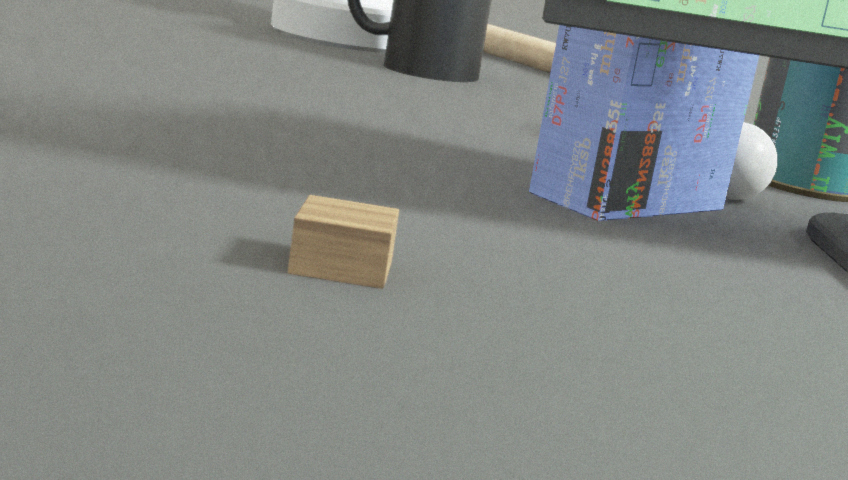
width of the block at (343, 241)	3.3 centimeters.
